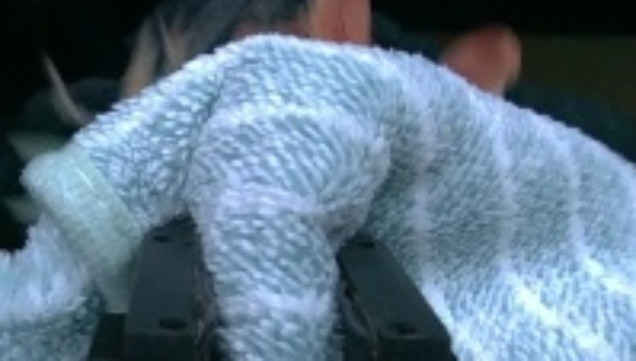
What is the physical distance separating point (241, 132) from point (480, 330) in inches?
1.87

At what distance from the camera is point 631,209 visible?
0.125 m

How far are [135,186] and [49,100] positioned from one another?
0.129ft

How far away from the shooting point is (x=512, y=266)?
0.116 meters

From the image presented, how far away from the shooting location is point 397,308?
0.080m

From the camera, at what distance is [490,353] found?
0.343 feet

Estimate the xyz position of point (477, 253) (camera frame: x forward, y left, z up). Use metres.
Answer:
(0.113, -0.024, -0.012)

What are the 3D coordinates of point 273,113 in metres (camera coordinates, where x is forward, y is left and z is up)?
(0.090, 0.006, 0.008)

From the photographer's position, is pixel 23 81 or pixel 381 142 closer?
pixel 381 142

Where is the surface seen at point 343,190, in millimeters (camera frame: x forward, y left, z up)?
(92, -3, -1)

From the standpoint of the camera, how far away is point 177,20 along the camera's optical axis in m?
0.121

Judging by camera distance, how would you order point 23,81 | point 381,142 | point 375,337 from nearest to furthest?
1. point 375,337
2. point 381,142
3. point 23,81

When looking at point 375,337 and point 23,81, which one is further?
point 23,81

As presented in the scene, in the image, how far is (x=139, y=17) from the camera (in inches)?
4.68

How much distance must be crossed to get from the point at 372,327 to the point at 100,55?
0.072 m

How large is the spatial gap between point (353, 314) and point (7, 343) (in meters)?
0.044

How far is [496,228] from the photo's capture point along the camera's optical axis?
113mm

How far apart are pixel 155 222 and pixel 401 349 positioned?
0.038 m

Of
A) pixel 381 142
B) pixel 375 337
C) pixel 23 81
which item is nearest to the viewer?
pixel 375 337

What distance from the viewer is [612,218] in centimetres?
12.3

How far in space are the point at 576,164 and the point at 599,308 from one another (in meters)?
0.023

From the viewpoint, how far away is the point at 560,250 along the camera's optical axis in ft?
0.391
